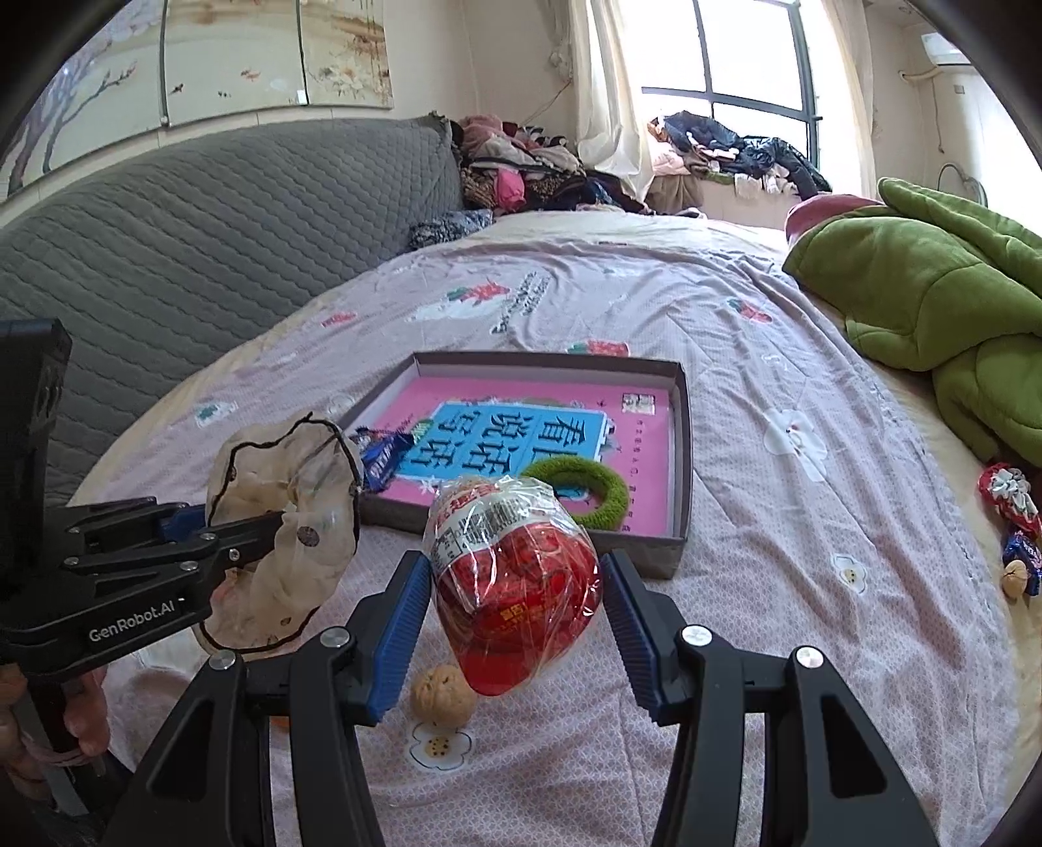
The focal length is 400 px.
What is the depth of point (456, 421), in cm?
37.9
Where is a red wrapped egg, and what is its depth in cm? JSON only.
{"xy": [515, 574], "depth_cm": 10.6}
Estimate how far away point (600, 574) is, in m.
0.114
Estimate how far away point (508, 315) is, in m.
0.566
